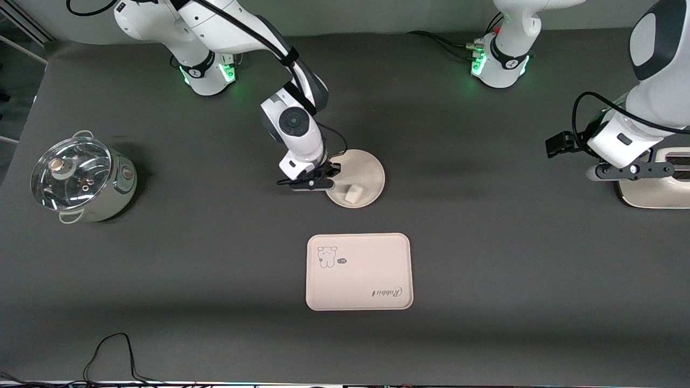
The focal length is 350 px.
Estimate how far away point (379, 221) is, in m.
1.08
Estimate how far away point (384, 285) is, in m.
1.01
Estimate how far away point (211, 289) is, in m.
1.03
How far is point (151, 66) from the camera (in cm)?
132.5
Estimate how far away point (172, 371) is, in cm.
95.9
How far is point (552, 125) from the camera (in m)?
1.17
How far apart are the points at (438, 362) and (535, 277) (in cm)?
36.7
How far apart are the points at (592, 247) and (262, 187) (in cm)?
100.7
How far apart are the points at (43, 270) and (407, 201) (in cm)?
113.8
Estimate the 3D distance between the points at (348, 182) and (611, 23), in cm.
114.2
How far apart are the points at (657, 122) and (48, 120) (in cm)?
170.1
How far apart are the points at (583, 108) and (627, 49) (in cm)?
31.9
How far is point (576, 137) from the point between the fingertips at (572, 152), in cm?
11.0
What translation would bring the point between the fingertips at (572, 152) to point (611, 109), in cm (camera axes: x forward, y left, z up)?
-17.9, 5.5, 4.7
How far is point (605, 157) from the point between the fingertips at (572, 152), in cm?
20.7
